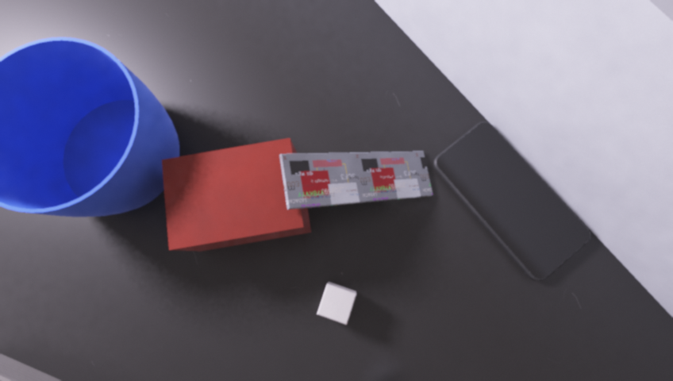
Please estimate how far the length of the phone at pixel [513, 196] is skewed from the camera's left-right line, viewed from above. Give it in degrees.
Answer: 52 degrees.
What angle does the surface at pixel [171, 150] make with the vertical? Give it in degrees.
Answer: 10 degrees.
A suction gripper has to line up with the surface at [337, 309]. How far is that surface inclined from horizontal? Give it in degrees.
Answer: 0 degrees.
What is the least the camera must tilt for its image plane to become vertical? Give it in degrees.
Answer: 80 degrees.
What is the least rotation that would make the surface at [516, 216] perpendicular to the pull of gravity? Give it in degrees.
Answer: 0 degrees.
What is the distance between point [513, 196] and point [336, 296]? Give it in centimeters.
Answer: 18.9 cm.
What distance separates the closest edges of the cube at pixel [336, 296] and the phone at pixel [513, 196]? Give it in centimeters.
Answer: 13.3 cm.
